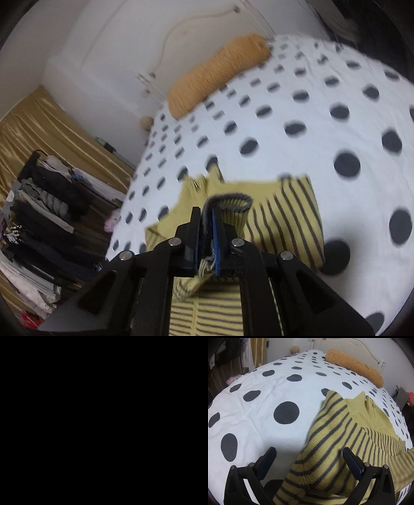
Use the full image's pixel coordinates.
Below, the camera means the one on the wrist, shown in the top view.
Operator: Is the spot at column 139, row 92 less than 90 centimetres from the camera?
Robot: No
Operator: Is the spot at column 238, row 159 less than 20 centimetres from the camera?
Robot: No
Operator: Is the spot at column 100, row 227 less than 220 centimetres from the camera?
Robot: Yes
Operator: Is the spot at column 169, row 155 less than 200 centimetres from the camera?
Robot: Yes
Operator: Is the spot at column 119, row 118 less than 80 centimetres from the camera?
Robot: No
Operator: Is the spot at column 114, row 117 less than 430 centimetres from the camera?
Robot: Yes
